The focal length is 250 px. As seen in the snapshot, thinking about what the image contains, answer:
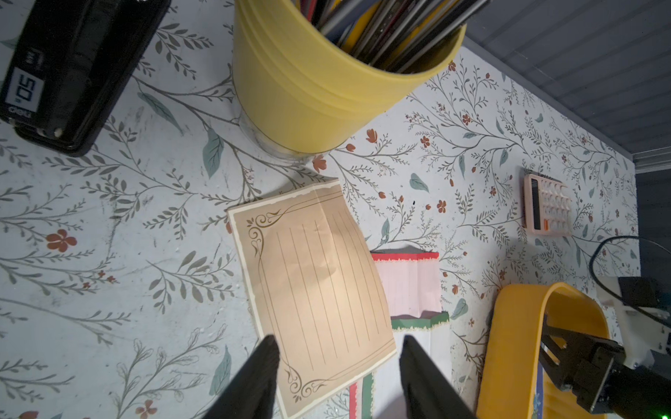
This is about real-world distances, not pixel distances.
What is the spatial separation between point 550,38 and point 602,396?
45.1cm

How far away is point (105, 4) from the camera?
158 millimetres

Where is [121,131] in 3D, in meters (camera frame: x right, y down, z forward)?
(-0.162, -0.056, 0.189)

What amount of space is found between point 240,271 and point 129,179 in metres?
0.106

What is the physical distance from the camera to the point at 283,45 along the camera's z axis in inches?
4.06

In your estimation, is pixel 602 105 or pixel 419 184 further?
pixel 602 105

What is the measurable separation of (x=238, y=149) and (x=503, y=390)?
37.5 centimetres

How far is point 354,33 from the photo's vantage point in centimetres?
14.0

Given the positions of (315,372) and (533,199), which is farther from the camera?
(533,199)

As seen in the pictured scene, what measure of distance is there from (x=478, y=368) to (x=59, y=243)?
0.435 meters

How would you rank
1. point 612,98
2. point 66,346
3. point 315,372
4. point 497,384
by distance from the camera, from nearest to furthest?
point 66,346
point 315,372
point 497,384
point 612,98

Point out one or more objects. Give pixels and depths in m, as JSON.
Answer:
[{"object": "tan sheet", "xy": [317, 285], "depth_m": 0.232}, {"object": "pink calculator", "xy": [546, 204], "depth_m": 0.385}, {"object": "yellow pencil cup", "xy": [309, 83], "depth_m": 0.113}]

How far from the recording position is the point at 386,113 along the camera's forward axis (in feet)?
0.962

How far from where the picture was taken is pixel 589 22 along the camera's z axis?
347 millimetres

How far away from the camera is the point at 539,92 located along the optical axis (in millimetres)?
460

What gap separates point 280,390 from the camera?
220 millimetres

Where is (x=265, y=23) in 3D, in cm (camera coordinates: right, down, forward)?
(-2.9, -7.1, 10.1)

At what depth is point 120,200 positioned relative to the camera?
185 mm
